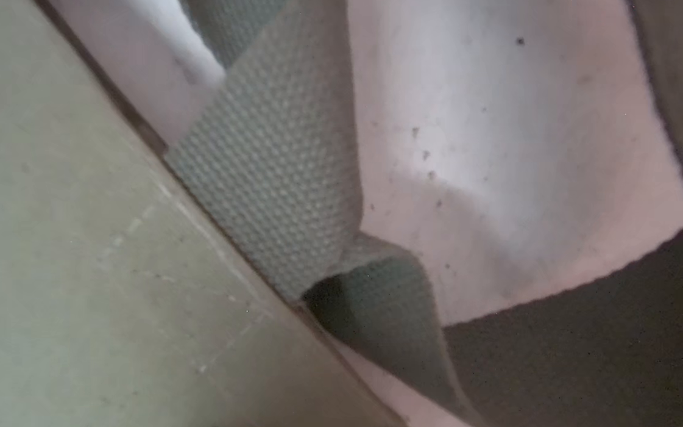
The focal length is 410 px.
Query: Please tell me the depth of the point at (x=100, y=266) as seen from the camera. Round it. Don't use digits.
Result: Nine centimetres.
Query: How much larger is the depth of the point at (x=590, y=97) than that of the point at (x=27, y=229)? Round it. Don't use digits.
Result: Three centimetres.
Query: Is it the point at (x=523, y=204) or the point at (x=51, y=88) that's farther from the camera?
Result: The point at (x=523, y=204).
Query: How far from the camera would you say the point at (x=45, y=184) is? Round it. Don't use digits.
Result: Eight centimetres.
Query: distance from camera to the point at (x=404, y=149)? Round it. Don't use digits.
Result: Eleven centimetres.
